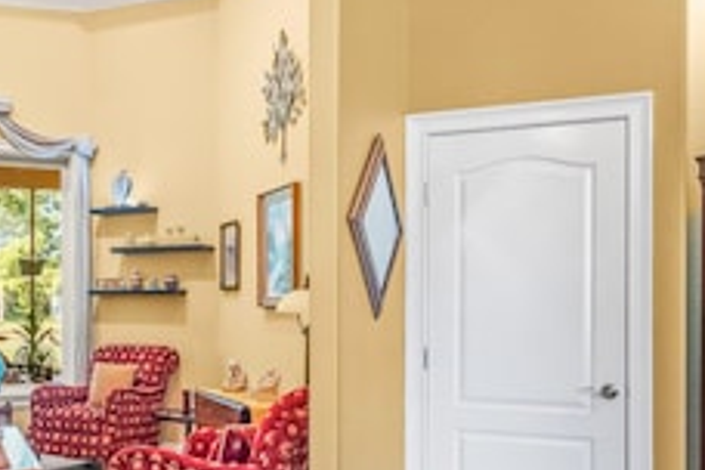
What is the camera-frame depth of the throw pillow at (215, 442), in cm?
405.1
